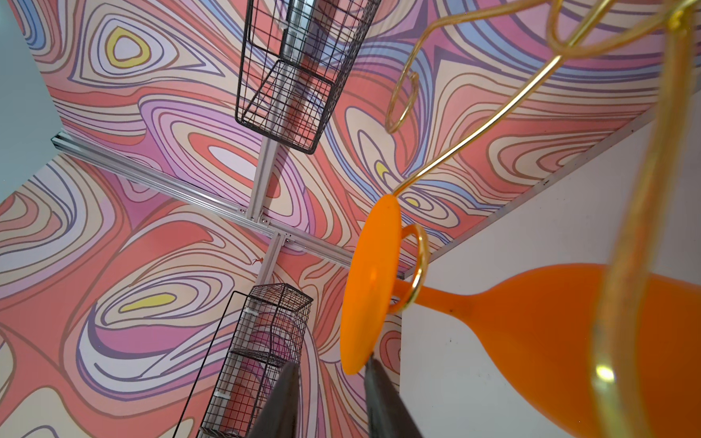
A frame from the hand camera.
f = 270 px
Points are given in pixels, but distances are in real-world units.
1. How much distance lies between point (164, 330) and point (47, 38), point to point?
22.0 inches
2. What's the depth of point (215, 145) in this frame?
22.5 inches
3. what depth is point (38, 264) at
18.8 inches
